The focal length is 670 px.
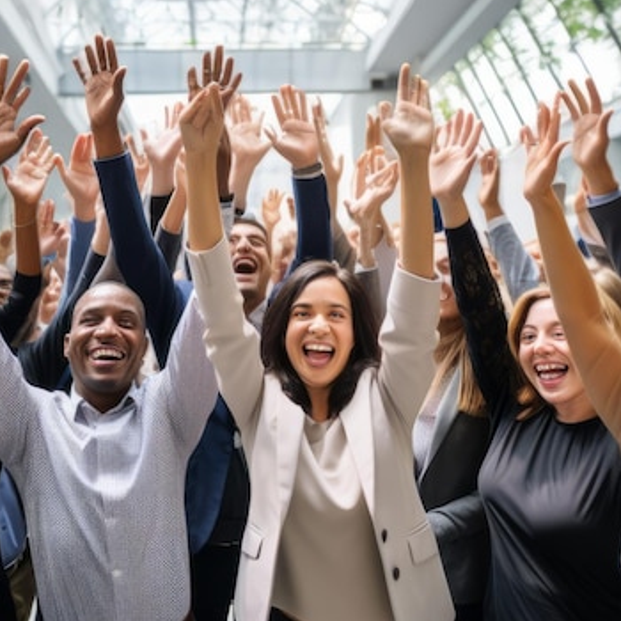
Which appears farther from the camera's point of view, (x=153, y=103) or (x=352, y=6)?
(x=153, y=103)

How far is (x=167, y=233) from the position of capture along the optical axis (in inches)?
92.8

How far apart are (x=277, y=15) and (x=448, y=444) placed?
42.6 feet

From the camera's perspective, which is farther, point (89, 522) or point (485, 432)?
point (485, 432)

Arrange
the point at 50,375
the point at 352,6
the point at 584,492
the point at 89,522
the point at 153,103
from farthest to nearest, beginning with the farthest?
the point at 153,103 > the point at 352,6 > the point at 50,375 > the point at 584,492 > the point at 89,522

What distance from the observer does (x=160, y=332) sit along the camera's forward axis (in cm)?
206

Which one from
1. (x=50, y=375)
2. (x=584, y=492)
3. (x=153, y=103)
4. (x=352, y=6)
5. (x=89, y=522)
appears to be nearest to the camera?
(x=89, y=522)

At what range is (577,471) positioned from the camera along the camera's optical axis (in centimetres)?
186

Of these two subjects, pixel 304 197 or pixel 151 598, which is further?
pixel 304 197

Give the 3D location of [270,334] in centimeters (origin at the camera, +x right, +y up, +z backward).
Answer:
(-12, -6, -187)

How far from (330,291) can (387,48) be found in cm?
1091

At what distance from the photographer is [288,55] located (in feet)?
41.5

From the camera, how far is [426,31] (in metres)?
10.9

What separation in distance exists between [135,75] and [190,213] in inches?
466

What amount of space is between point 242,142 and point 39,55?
31.2ft

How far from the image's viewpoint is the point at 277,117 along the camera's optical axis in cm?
230

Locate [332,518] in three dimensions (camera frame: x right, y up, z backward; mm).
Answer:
(42, -475, -1621)

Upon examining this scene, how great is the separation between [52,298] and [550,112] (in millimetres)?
2965

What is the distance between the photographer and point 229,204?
2051 millimetres

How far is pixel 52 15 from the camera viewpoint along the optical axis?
36.2 feet

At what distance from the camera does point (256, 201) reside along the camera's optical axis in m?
19.5

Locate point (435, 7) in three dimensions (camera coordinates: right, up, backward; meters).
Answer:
(1.86, 4.57, -10.00)

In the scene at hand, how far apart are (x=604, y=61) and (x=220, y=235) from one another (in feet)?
28.0
